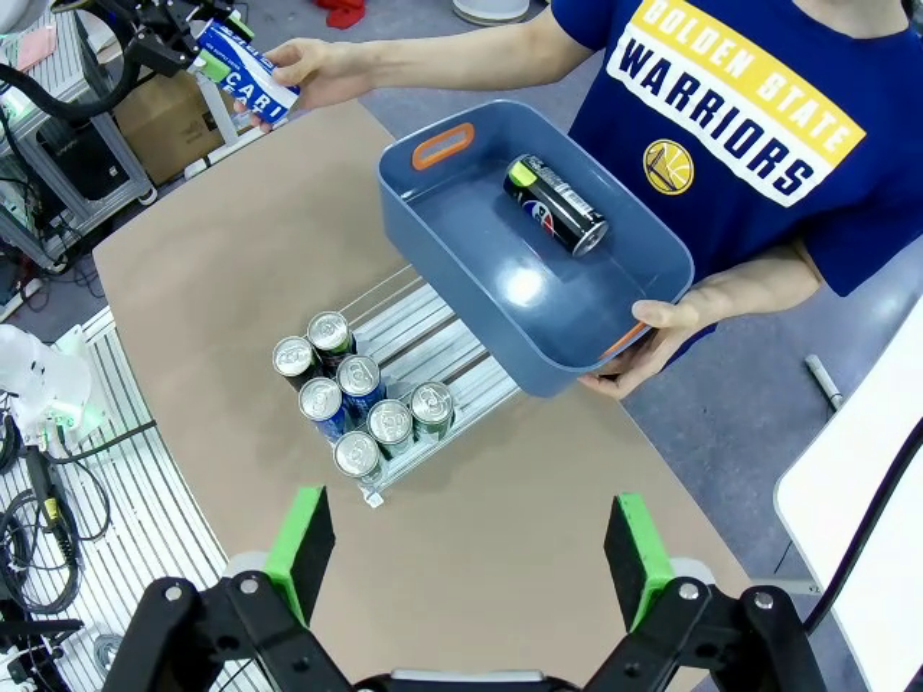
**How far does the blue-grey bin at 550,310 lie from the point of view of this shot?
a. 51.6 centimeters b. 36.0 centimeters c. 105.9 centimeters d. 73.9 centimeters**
a. 51.6 centimeters

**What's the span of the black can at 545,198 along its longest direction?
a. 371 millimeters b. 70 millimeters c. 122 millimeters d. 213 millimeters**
c. 122 millimeters

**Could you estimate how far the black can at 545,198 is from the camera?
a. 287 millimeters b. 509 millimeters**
b. 509 millimeters

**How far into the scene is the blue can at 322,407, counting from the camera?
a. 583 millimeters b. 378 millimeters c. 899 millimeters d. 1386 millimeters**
a. 583 millimeters

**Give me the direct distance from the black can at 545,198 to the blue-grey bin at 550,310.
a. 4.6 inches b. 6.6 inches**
a. 4.6 inches

